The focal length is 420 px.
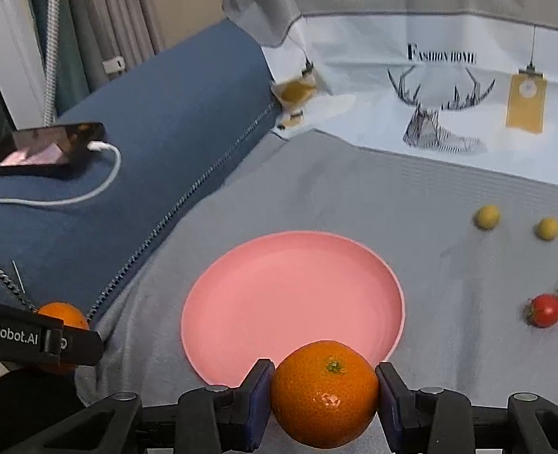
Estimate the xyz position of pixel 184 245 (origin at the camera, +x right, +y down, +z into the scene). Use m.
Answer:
(-0.105, 0.019, 0.462)

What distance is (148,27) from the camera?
3.384 ft

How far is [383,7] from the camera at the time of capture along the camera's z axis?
2.049 ft

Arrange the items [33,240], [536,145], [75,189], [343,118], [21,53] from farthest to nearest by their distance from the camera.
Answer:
[21,53], [343,118], [536,145], [75,189], [33,240]

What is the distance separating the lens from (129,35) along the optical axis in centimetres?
96.8

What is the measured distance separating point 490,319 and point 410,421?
1.013 ft

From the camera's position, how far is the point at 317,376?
11.4cm

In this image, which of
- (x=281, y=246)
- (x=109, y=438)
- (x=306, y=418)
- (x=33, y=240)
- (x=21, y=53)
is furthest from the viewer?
(x=21, y=53)

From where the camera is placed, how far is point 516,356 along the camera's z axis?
31.1 cm

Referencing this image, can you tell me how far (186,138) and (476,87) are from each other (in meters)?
0.452

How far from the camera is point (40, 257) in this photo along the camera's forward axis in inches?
13.27

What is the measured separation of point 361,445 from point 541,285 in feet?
0.804

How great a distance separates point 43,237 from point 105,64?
0.659 m

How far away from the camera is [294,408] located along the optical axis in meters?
0.111

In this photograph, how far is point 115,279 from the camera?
417mm

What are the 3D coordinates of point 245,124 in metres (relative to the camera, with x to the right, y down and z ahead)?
(-0.052, -0.155, 0.629)

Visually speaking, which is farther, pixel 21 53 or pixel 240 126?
pixel 21 53

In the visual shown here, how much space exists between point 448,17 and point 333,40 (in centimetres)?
20.0

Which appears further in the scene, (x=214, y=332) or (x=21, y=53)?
(x=21, y=53)

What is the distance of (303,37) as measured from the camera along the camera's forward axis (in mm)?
660

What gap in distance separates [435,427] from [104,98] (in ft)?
1.792

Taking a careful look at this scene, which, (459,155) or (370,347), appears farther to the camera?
(459,155)

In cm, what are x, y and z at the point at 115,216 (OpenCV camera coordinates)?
(-16.7, -1.3, 41.3)
